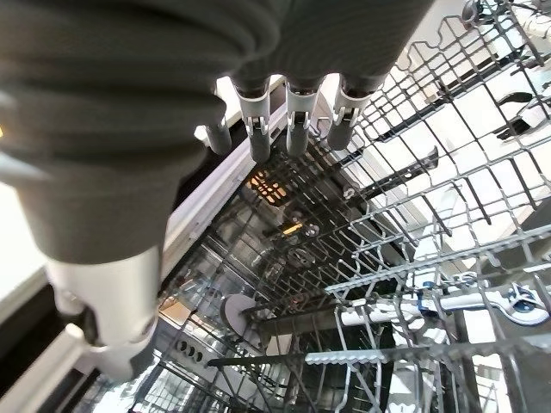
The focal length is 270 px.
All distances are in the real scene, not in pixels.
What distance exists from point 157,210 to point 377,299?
277 mm

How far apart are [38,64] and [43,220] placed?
0.098 feet

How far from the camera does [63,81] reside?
4.2 centimetres

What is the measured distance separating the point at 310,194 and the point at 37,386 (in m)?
0.48

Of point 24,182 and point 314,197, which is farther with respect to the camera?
point 314,197

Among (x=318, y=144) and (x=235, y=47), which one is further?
(x=318, y=144)

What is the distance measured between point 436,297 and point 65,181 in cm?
28.1

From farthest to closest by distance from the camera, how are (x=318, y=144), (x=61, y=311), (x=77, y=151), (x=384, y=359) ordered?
1. (x=318, y=144)
2. (x=384, y=359)
3. (x=61, y=311)
4. (x=77, y=151)

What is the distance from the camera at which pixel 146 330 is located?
8.6 centimetres

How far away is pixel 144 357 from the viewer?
9.4 cm

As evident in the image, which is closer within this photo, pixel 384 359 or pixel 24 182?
pixel 24 182

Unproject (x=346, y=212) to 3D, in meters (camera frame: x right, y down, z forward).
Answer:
(0.165, -0.017, 0.533)

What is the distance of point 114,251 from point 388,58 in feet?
0.29

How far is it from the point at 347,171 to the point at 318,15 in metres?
0.45

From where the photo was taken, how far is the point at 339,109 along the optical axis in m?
0.15

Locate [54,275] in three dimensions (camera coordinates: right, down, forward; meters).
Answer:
(-0.050, 0.013, 0.065)

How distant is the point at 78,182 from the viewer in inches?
1.97

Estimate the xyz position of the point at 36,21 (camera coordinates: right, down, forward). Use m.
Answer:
(-0.031, -0.027, 0.036)

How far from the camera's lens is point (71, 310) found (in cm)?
7.2

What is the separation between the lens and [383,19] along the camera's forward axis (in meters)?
0.07

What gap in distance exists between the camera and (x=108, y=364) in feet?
0.29

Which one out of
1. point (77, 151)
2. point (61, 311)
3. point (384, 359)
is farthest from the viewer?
point (384, 359)

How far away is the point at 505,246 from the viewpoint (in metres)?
0.21
